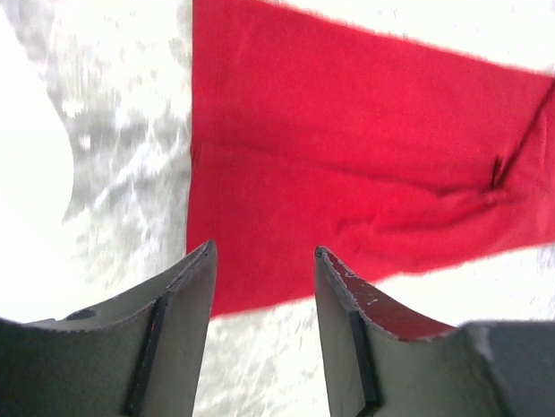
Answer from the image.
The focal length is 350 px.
how far apart the t-shirt at pixel [352, 155] and point [308, 401] 25.8 cm
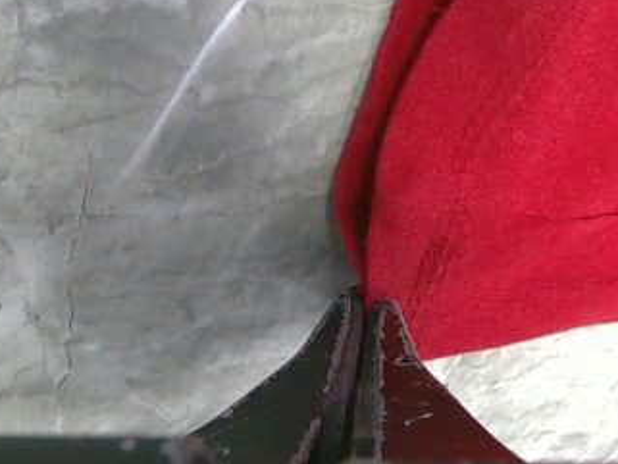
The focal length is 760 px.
how far apart point [605, 451] and point [289, 25] 20.9 cm
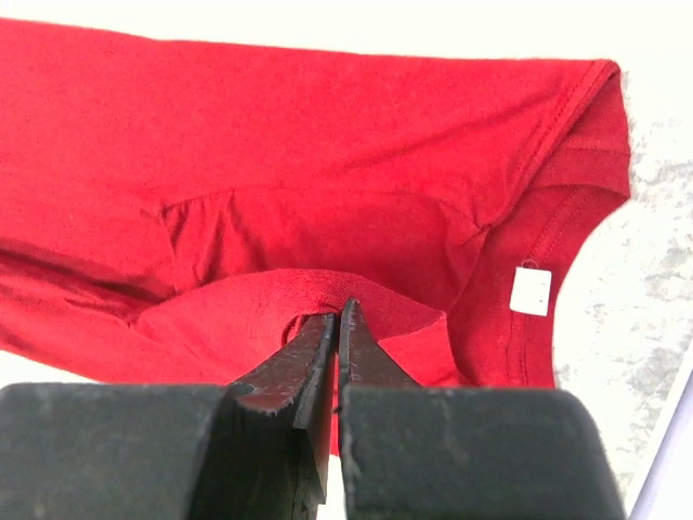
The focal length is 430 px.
how far apart point [57, 298] and the small white neck label at pixel [531, 290] 32.1 cm
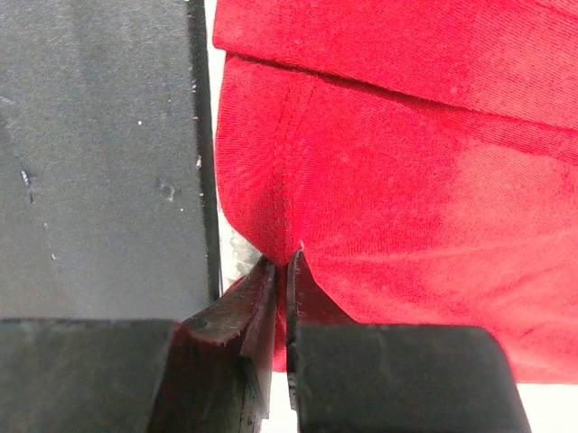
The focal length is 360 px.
how far apart the hem fabric at pixel [298, 217] and the black strip at pixel [100, 153] 7.4 cm
